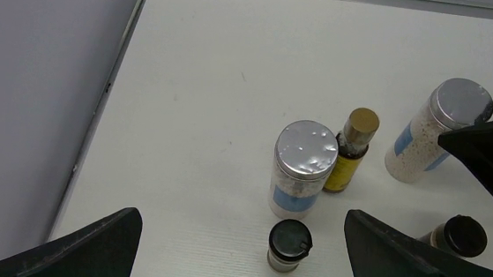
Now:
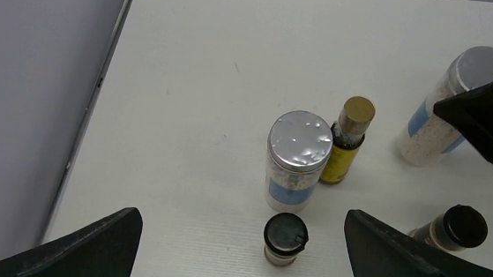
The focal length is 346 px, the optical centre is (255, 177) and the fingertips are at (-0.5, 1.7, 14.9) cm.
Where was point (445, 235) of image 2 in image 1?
[446, 245]
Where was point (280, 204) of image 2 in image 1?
[284, 211]
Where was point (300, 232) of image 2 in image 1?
[304, 238]
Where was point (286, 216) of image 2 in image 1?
[290, 223]
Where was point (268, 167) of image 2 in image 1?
[274, 174]
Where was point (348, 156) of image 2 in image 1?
[352, 165]
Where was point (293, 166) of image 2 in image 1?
[300, 174]
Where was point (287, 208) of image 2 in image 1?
[290, 215]
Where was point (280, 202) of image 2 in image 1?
[284, 209]
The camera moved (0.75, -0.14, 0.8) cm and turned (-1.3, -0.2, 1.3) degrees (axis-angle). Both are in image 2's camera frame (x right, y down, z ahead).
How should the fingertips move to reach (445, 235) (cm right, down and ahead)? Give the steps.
In image 1: (446, 245)
Lens distortion: small
Without the rotation = (446, 245) rotated by (1.3, 0.2, -1.3) degrees = (448, 233)
Shift in x = 448 - 445 = 3 px, too small to triangulate
Depth ~ 32.0 cm
Right of the camera ~ 17.8 cm
Down from the camera ~ 5.5 cm
From the fingertips = (right, down, depth) - fingertips = (17.8, 5.5, 32.0) - (-0.5, 1.7, 14.9) = (18.3, 3.8, 17.1) cm
Between the fingers? no
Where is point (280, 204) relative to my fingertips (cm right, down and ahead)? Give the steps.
In image 1: (284, 211)
Lens distortion: small
Without the rotation = (284, 211) rotated by (1.3, 0.2, -1.3) degrees = (286, 202)
Shift in x = 286 - 280 = 6 px, too small to triangulate
Depth ~ 39.7 cm
Right of the camera = (x - centre x) * depth / focal length = (280 - 255) * 39.7 / 346 = 2.9 cm
Down from the camera = (y - centre y) * depth / focal length = (204 - 177) * 39.7 / 346 = 3.1 cm
From the fingertips = (right, down, depth) - fingertips = (2.9, 3.1, 39.7) - (-0.5, 1.7, 14.9) = (3.4, 1.4, 24.8) cm
Between the fingers? no
